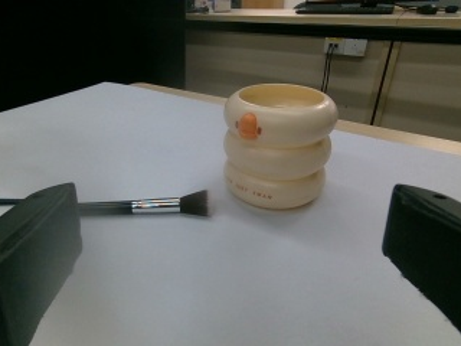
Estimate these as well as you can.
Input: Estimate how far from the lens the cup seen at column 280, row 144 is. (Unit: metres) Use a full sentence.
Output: Measured from the camera, the cup seen at column 280, row 144 is 0.259m away.
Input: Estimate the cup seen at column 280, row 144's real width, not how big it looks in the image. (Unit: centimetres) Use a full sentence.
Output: Measured across, the cup seen at column 280, row 144 comes to 9.6cm.
